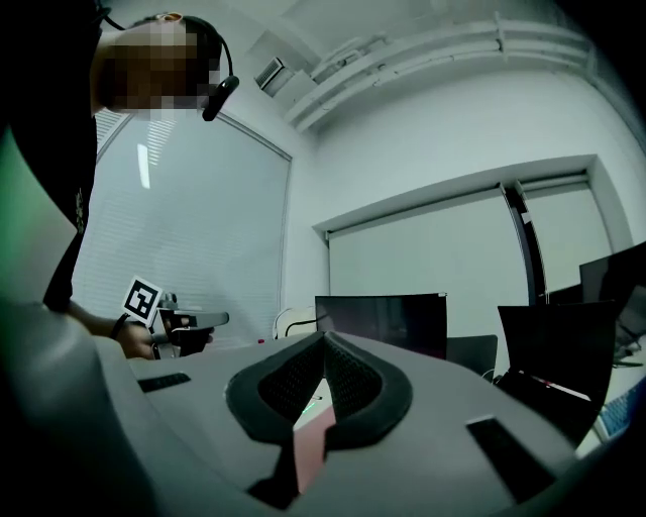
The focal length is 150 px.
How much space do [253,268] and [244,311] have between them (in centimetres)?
24.4

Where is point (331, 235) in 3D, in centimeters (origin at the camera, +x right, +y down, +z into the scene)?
(6.0, -19.1, 128.0)

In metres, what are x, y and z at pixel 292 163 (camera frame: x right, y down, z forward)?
(-0.275, -0.811, 1.159)

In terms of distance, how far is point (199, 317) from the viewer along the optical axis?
21.0cm

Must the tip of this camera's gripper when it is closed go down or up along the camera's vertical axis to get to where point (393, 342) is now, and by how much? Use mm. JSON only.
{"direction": "down", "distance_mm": 282}

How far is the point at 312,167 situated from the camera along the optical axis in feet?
4.489

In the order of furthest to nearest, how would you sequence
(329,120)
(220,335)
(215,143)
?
(329,120) > (215,143) > (220,335)

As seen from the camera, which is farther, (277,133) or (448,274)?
(277,133)

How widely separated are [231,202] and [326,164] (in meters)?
0.953

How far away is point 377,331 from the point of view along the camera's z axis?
57.9 cm

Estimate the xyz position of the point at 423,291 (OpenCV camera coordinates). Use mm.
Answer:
(566, 190, 773)

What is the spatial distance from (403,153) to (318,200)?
740 millimetres

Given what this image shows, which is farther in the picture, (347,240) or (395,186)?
(347,240)

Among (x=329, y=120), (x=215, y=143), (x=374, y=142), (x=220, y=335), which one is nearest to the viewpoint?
(x=220, y=335)

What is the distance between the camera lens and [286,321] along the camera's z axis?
73.6cm

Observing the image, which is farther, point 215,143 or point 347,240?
point 347,240

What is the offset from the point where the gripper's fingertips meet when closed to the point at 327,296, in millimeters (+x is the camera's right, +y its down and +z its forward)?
(23, 145, 667)

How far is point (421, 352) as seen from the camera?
1.488 feet

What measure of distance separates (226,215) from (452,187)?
1.275m

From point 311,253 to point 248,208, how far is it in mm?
561

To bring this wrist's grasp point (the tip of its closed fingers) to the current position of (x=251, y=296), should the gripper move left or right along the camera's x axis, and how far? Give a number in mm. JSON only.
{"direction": "left", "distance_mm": 394}

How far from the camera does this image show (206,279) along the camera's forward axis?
0.612 m

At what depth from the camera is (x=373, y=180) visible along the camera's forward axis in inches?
36.97

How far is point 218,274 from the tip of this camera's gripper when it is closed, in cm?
75.9

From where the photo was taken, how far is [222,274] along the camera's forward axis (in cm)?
67.8

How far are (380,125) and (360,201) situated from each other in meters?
0.740

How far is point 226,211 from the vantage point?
73.2 centimetres
